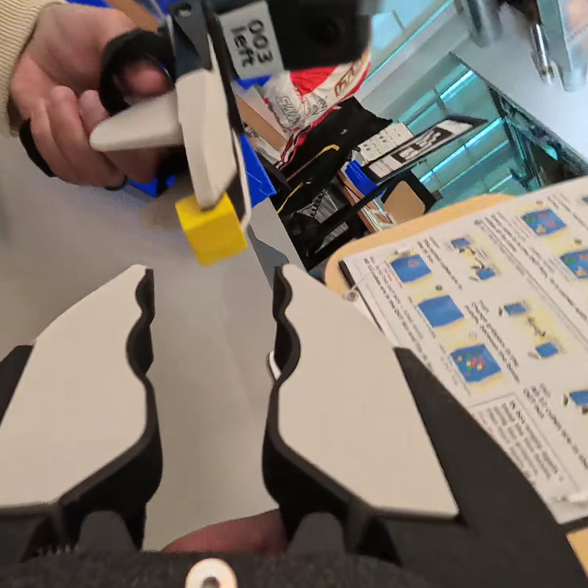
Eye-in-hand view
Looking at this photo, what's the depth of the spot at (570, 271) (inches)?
That's 18.0 in.
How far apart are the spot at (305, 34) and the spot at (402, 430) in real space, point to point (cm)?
My estimate is 23.2 cm.
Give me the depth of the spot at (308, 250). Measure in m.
It's about 2.915 m away.
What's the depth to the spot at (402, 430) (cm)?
Maybe 7.8 cm.
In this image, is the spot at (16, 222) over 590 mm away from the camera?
no
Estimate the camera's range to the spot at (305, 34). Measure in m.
Somewhere near 0.238 m.
